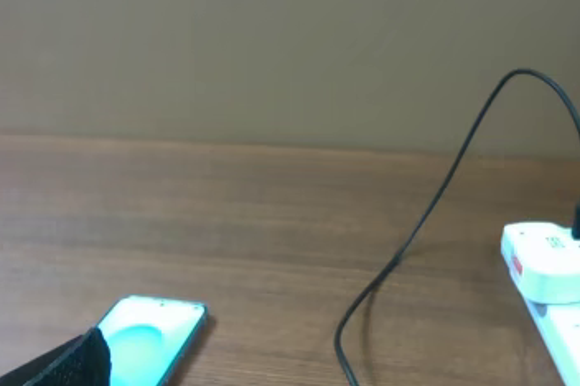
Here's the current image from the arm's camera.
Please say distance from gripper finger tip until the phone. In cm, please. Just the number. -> 31
